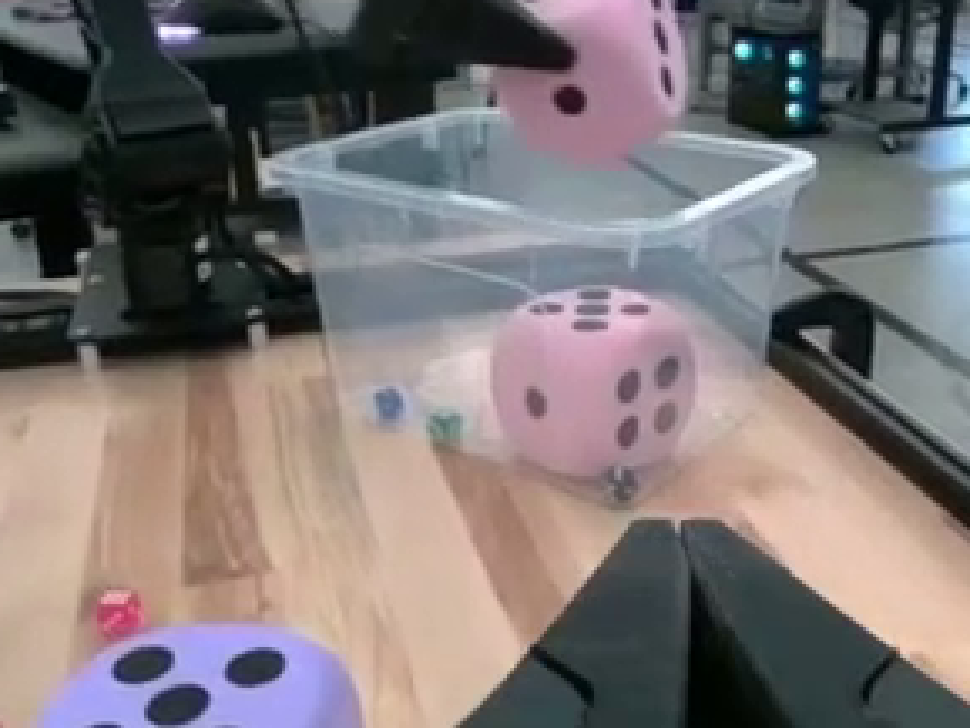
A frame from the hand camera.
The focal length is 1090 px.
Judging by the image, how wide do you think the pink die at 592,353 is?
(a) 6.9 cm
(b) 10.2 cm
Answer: b
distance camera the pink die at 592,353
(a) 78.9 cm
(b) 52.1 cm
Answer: b
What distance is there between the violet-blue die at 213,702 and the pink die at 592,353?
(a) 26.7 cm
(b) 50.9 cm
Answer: a
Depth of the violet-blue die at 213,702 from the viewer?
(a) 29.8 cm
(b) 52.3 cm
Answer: a
